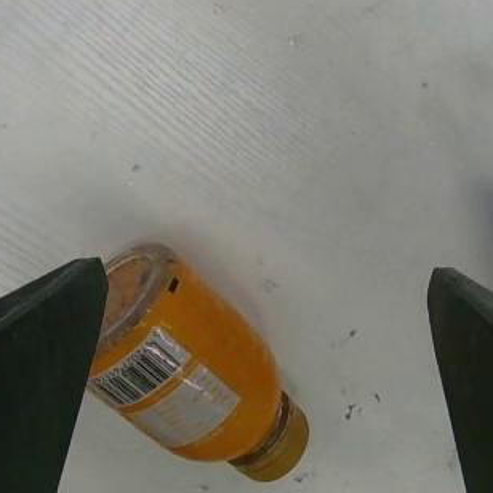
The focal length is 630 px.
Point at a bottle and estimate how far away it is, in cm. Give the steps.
Pixel: (183, 367)
Endpoints: (140, 429), (244, 321)
Size in pixels = √((244 − 140)² + (429 − 321)²) = 150 px
True size ≈ 5.9 cm
Depth = focal length × true size / size in pixels = 630 × 5.9 / 150 = 24.8 cm
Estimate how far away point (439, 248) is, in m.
0.336
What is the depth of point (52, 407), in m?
0.117
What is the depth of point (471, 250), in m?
0.341
